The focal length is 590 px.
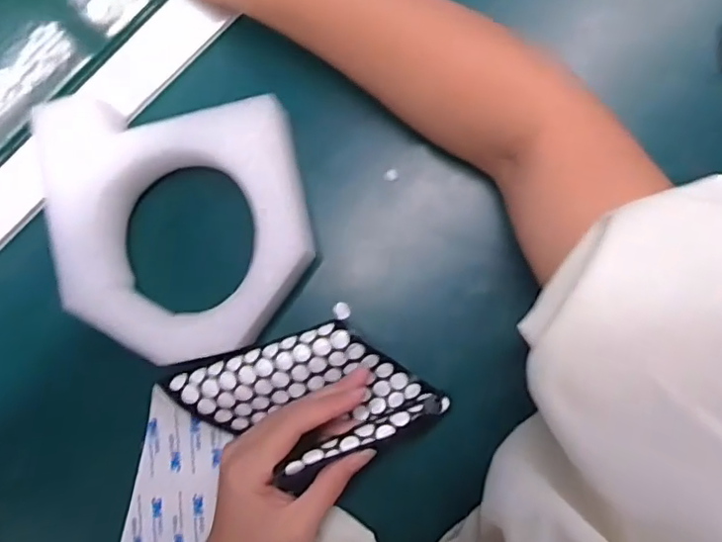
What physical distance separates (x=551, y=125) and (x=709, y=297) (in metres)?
0.12

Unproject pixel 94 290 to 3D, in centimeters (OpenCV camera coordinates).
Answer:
(-15.6, 1.1, 34.9)

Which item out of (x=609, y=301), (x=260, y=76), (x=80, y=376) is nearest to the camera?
(x=609, y=301)

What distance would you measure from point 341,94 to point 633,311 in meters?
0.23

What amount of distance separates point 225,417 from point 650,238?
25.3 centimetres

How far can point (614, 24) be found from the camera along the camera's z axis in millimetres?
408

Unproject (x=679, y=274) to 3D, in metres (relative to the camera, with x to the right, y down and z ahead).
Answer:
(0.111, 0.001, 0.207)

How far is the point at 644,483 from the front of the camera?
0.647 feet

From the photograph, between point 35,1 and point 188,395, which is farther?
point 35,1

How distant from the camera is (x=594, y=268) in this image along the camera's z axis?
22.4 centimetres

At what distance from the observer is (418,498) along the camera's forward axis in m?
0.36

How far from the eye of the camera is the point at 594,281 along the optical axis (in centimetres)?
22.2

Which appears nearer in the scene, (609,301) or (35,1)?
(609,301)

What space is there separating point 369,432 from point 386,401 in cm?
4.4

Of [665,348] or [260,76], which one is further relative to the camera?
[260,76]

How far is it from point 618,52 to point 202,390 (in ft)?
1.17

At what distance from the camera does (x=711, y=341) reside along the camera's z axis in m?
0.19

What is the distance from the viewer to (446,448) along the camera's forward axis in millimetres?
365

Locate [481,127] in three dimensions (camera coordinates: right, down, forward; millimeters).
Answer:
(63, -75, 311)

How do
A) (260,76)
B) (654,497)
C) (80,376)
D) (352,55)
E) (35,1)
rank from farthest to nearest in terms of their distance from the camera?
(35,1) → (80,376) → (260,76) → (352,55) → (654,497)

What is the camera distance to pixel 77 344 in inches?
16.73

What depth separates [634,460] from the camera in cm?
20.2

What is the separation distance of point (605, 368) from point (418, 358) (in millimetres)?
169
